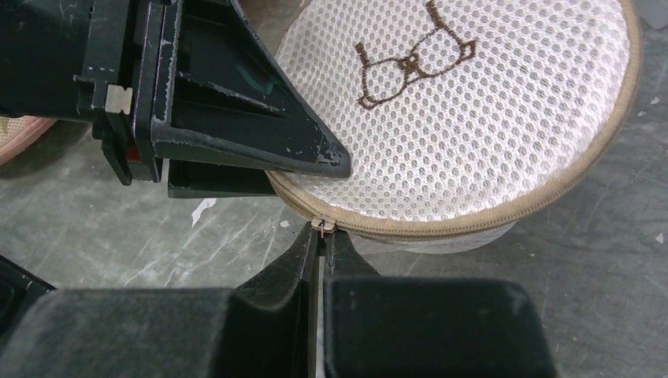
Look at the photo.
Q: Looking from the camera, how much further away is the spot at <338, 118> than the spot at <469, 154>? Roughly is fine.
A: 3 centimeters.
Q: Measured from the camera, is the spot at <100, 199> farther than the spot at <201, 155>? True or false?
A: True.
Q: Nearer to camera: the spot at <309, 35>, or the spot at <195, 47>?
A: The spot at <195, 47>.
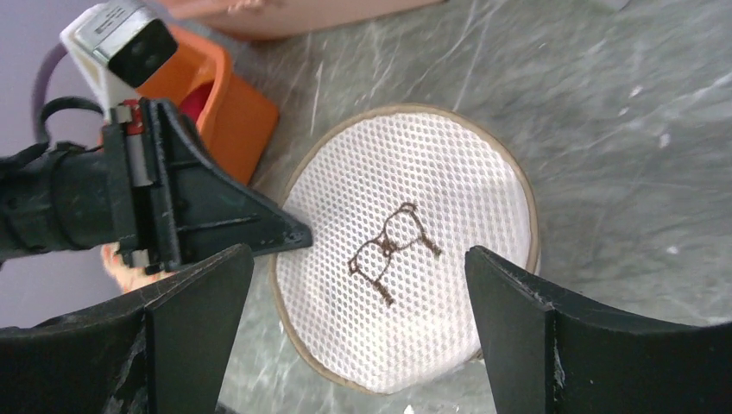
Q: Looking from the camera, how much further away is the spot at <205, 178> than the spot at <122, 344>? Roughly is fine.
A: 16 centimeters.
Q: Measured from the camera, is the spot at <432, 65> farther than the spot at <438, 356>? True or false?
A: True.
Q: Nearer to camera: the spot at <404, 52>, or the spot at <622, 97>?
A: The spot at <622, 97>.
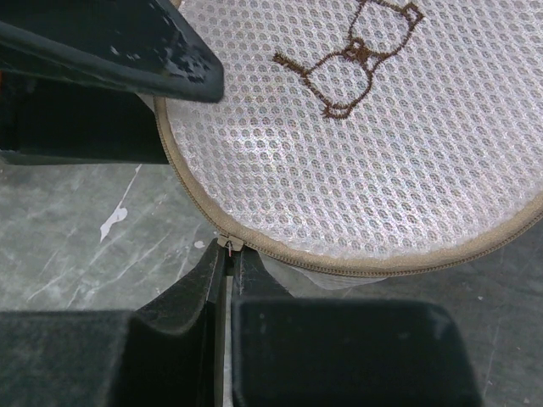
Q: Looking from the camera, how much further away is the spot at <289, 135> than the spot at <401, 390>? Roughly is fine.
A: 10 centimeters.
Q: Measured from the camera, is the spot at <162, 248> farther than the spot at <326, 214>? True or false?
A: True.
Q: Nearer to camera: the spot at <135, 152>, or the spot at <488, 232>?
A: The spot at <488, 232>.
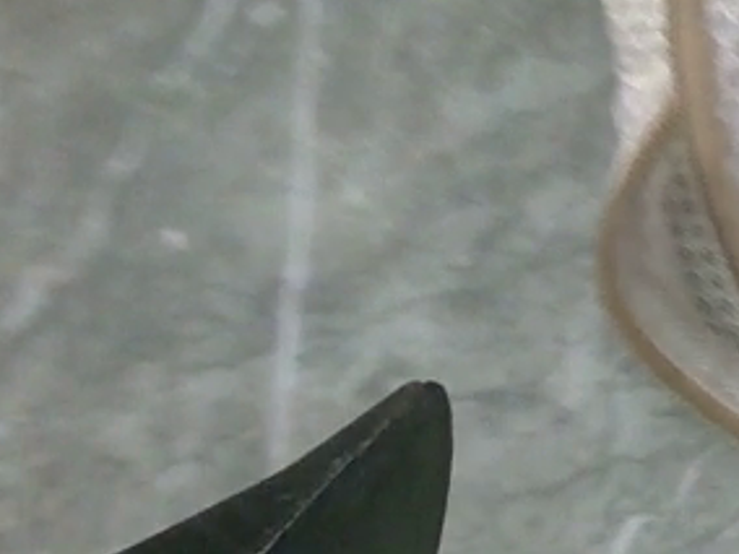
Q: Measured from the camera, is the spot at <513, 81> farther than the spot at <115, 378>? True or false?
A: False.
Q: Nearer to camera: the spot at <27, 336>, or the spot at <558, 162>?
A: The spot at <558, 162>.
